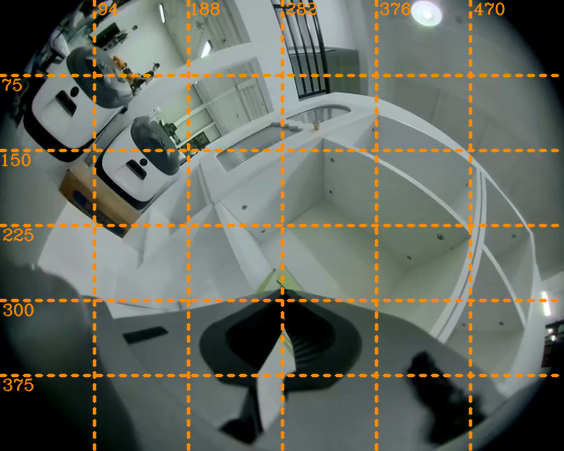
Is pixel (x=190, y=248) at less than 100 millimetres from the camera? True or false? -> false
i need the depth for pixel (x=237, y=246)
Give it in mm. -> 202 millimetres
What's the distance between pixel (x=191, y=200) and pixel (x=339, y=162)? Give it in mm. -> 552 millimetres
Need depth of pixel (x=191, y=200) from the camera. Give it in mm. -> 477 millimetres
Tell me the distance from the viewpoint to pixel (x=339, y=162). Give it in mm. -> 323 millimetres
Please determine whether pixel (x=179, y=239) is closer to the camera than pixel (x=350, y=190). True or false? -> true
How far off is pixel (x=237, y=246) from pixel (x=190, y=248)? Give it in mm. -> 198 millimetres
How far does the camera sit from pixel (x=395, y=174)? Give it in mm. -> 206 millimetres
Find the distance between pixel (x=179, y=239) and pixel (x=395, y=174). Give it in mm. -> 491 millimetres
